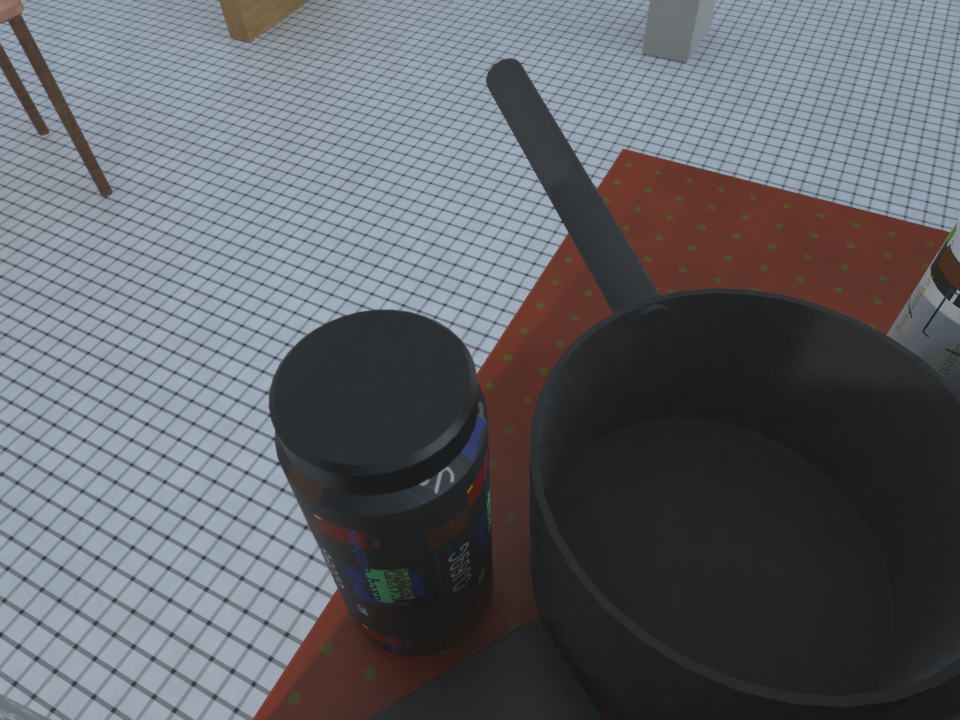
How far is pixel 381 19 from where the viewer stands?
2299 millimetres

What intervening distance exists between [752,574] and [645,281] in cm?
14.2

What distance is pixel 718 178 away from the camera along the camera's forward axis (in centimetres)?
51.8

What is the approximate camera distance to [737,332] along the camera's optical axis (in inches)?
12.88

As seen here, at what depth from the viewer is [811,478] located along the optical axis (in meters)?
0.354

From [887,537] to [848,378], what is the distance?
7.6 cm

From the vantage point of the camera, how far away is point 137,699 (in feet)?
3.282

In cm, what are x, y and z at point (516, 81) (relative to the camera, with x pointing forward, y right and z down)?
(37.6, 1.9, -14.7)

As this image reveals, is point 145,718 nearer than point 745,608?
No

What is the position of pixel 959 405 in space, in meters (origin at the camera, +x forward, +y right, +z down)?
(0.270, 0.182, 0.017)

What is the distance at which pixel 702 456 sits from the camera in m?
0.363

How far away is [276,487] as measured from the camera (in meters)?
1.211

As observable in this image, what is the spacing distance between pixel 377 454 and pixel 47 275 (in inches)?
65.61

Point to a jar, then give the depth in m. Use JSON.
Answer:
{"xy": [391, 473], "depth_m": 0.193}

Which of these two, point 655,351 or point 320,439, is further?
point 655,351

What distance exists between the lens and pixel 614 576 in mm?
324

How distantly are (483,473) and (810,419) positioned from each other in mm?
194

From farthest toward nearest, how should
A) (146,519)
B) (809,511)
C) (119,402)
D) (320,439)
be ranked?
(119,402) > (146,519) > (809,511) > (320,439)
